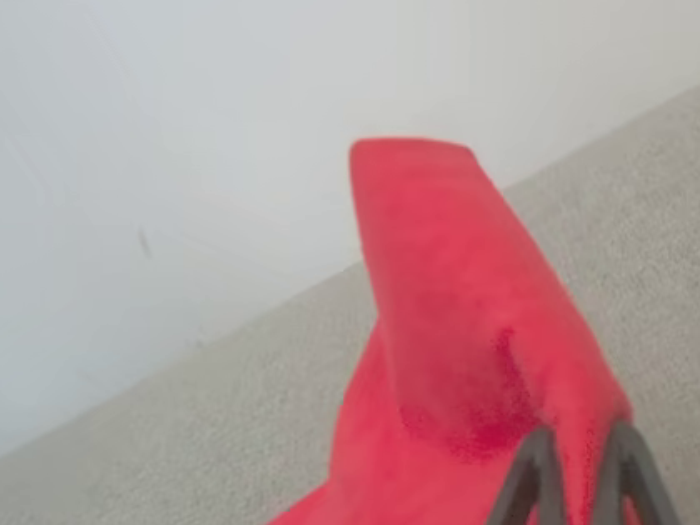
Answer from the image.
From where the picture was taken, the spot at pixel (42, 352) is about 27.8 inches away.
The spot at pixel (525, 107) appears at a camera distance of 22.1 inches.
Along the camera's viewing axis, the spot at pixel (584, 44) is 21.0 inches out.
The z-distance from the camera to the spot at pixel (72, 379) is 28.3 inches.
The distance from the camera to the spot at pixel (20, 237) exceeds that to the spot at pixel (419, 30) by 4.2 inches.
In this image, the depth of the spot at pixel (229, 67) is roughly 21.9 inches.
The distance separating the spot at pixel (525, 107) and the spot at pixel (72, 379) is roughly 16.2 inches.
